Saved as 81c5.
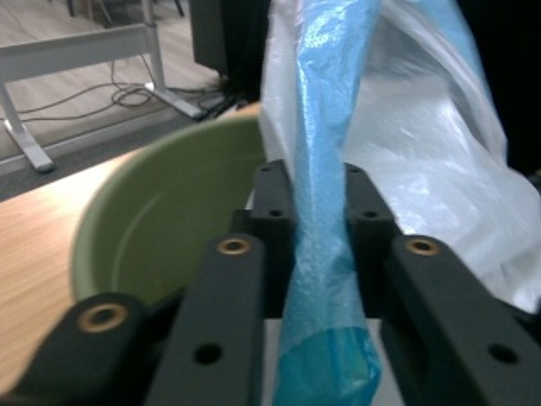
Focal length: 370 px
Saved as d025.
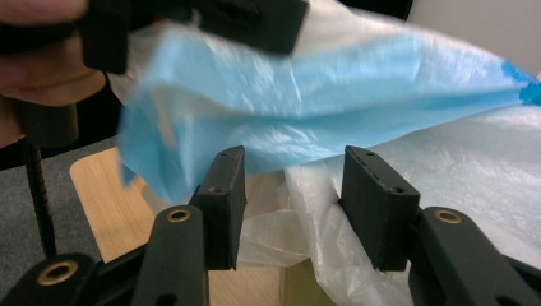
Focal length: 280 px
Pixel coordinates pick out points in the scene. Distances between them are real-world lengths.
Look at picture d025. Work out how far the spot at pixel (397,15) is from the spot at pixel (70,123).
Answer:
73 inches
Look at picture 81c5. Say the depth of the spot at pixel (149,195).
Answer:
9 inches
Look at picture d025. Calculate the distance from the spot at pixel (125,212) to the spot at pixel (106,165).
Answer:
4 inches
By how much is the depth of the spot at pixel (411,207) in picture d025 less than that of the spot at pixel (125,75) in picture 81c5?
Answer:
88 inches
